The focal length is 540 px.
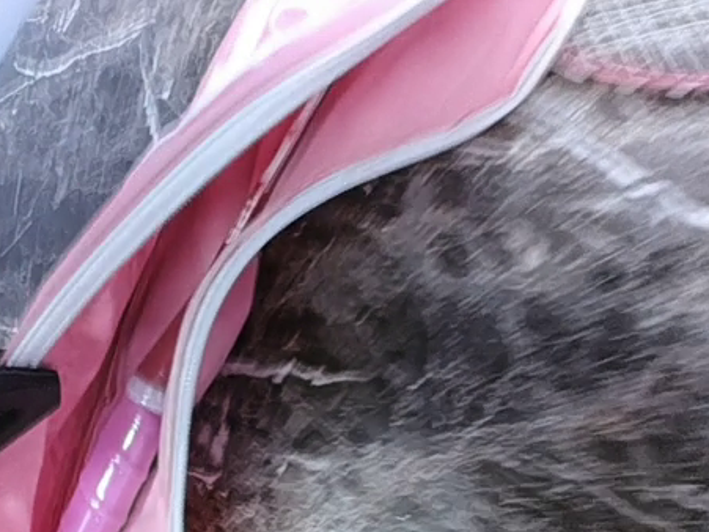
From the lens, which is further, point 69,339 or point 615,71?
point 615,71

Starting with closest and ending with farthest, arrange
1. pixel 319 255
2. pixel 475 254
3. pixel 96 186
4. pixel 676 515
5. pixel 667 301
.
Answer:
1. pixel 676 515
2. pixel 667 301
3. pixel 475 254
4. pixel 319 255
5. pixel 96 186

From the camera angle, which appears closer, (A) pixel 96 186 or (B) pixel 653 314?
(B) pixel 653 314

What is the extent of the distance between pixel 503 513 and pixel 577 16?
20.2 cm

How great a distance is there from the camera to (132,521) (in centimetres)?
18.6

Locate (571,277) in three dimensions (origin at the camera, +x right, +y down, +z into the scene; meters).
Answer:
(0.074, 0.003, 0.175)

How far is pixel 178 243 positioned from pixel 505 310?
0.12m

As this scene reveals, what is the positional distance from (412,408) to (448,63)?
0.14 metres

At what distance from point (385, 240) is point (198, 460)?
0.391 ft

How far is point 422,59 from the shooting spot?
214mm

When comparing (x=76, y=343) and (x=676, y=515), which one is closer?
(x=676, y=515)

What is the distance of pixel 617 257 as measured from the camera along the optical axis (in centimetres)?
17.1

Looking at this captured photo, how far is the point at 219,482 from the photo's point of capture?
0.20 metres

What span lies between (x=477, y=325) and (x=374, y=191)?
0.07m

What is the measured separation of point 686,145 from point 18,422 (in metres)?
0.25

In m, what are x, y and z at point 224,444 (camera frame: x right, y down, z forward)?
(-0.053, 0.072, 0.206)

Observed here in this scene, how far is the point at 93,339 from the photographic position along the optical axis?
0.590 feet

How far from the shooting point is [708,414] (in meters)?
0.14

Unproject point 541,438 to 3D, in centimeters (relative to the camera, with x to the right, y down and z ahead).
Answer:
(6.1, 5.5, 16.1)

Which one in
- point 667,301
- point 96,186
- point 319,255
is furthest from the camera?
point 96,186

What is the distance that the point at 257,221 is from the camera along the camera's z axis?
0.20 meters

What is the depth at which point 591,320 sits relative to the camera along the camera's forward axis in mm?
167

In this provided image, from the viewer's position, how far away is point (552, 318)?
17.3 centimetres
